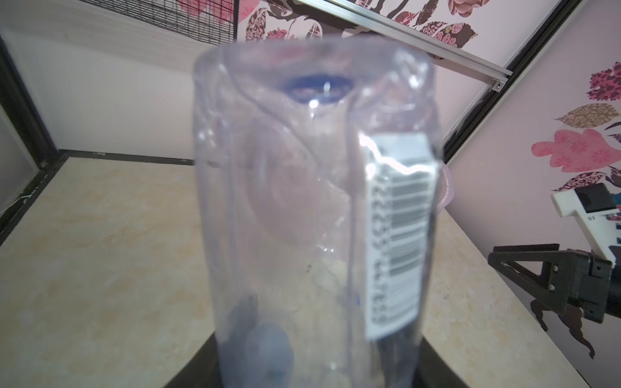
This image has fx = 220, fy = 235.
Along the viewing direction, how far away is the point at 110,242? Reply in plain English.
Looking through the camera, the point at 110,242 is about 0.389 metres away.
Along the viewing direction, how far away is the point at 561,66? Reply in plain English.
Looking through the camera, the point at 561,66 is about 0.605 metres away.
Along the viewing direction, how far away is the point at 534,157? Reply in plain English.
Looking through the camera, the point at 534,157 is about 0.650 metres away.
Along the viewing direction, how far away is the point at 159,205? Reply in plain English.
Looking through the camera, the point at 159,205 is about 0.470 metres away.
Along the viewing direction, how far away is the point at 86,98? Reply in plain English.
Looking through the camera, the point at 86,98 is about 0.453 metres away.
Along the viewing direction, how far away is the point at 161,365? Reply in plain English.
Looking through the camera, the point at 161,365 is about 0.303 metres away.
